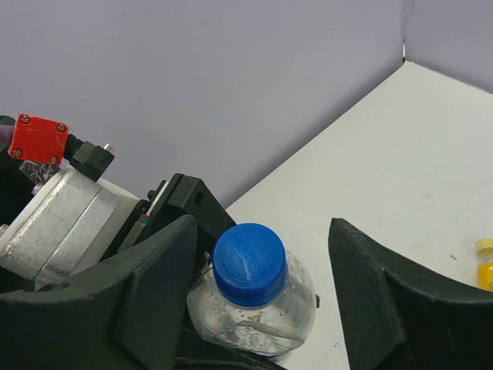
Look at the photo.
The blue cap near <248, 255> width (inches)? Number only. 1.1
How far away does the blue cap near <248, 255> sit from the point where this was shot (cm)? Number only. 13.8
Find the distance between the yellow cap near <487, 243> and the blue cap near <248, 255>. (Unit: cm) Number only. 52.8
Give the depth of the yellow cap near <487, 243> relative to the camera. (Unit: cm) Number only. 53.0
